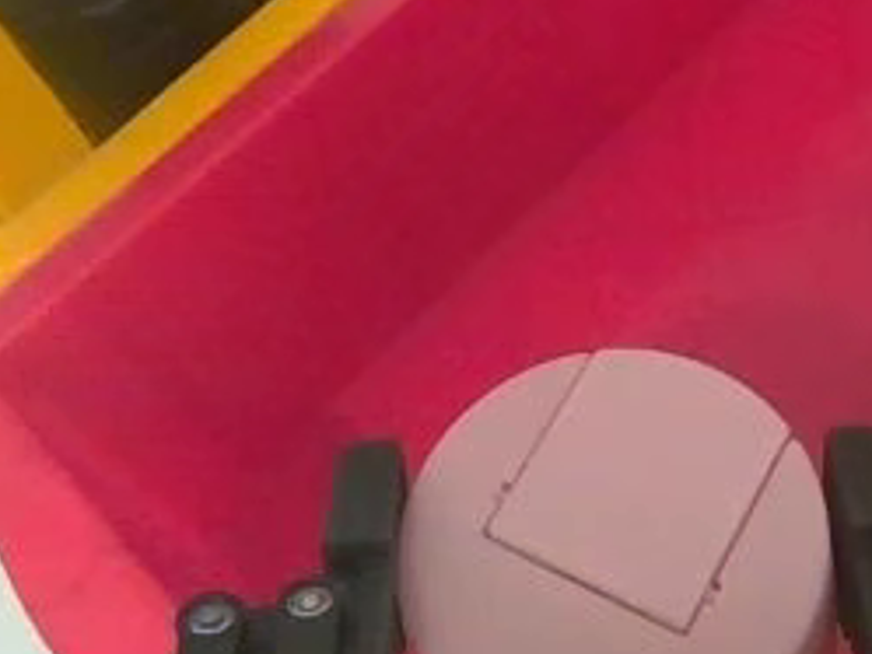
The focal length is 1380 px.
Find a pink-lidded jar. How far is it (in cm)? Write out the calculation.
Location: (611, 585)
Endpoints: (404, 559), (831, 559)
Apparent span = 831 - 404 = 427 px
Real span ≈ 4.8 cm
Distance = focal length * real span / apparent span = 1380 * 4.8 / 427 = 15.5 cm
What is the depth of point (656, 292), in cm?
26.9
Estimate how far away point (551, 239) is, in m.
0.280
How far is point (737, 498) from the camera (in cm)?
15.6
